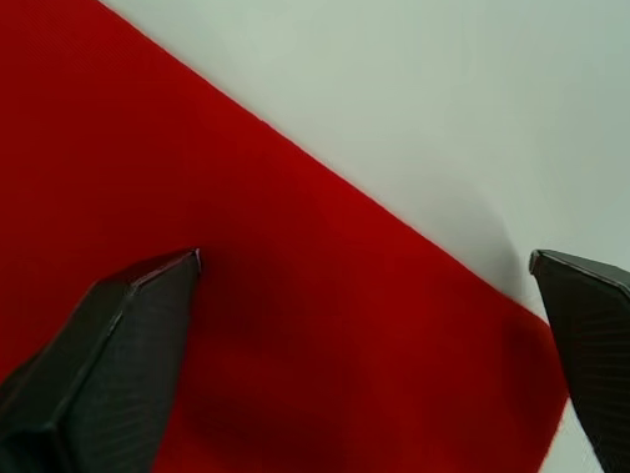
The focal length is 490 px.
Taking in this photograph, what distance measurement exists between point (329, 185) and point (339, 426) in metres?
0.045

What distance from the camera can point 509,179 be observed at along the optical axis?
0.099 meters

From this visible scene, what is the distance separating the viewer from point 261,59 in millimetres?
96

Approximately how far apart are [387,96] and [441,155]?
0.053 feet

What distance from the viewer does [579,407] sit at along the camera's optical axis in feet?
0.273

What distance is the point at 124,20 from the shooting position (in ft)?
0.323

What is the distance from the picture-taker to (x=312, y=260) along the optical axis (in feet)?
0.321

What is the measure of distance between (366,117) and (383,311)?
0.039 metres

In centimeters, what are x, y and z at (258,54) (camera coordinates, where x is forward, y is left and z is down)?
(9.6, 1.1, -3.6)

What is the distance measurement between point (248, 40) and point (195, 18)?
0.011 meters

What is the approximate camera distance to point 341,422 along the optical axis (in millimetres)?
87

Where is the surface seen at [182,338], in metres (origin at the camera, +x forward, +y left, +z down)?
(0.084, 0.022, 0.017)

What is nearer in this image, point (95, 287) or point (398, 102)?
point (95, 287)

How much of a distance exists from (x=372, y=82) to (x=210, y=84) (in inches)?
1.30

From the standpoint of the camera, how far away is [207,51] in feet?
0.316

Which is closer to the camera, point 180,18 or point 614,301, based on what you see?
point 614,301

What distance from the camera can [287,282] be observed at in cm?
9.6

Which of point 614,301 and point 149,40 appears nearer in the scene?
point 614,301

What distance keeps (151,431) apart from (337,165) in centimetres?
5.7

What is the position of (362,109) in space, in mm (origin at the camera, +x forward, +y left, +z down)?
(97, -10, -26)

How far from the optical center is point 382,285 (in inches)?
3.88
